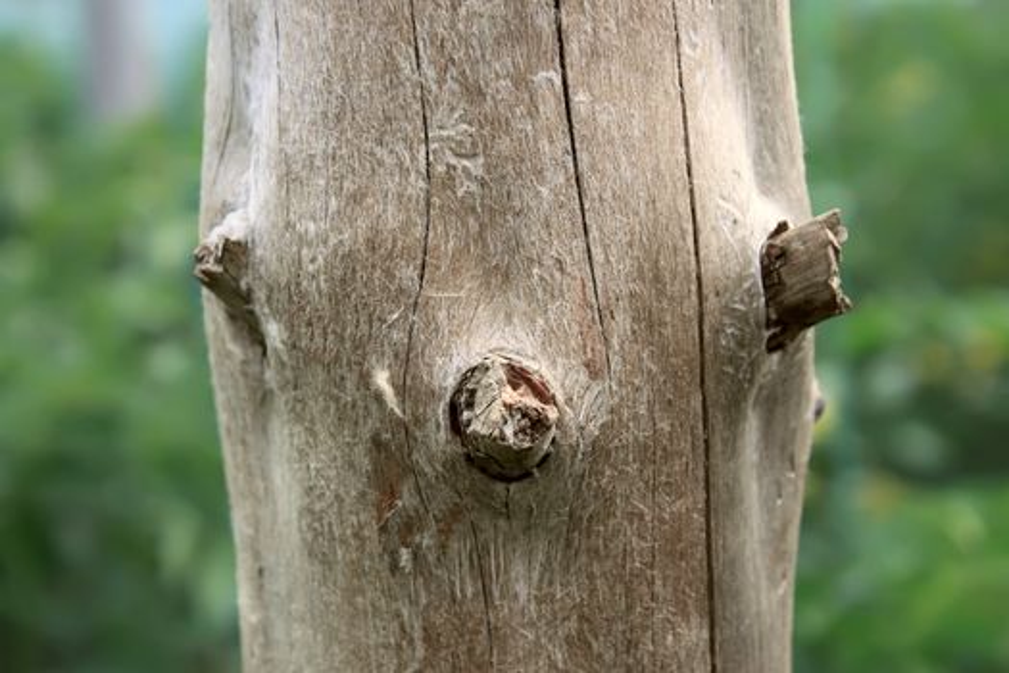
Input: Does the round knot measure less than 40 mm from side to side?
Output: Yes.
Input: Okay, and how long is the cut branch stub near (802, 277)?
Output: Roughly 29 mm.
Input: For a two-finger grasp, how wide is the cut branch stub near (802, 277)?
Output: Roughly 19 mm.
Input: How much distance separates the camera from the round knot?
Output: Roughly 454 mm.
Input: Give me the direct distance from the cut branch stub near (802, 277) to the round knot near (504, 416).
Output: Roughly 72 mm.
